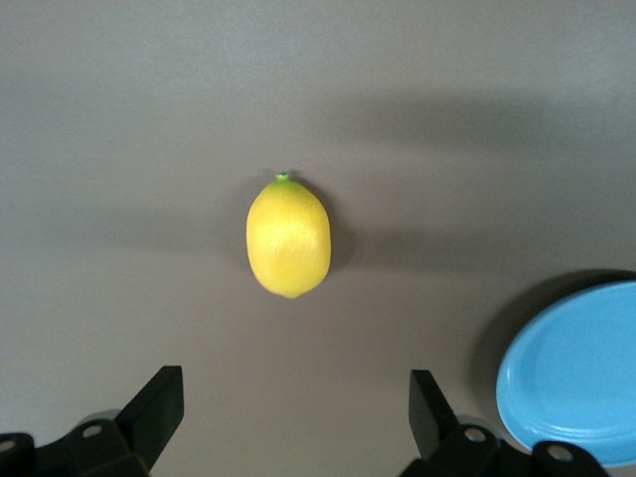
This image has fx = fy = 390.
Give the depth of the surface at (527, 195) relative to the camera. about 29.5 centimetres
So how far away from us is the surface at (503, 347) in this picture? about 34.8 centimetres
How far away from the viewer does the surface at (176, 115) sit? about 28.9 centimetres
depth of the surface at (84, 194) about 31.8 centimetres
How far off is the surface at (555, 58) from whoever took this picture? about 25.9 centimetres
What is the depth value of the surface at (271, 38)? about 26.5 centimetres
What depth would a depth sensor at the camera report for the surface at (407, 45)? about 26.2 centimetres
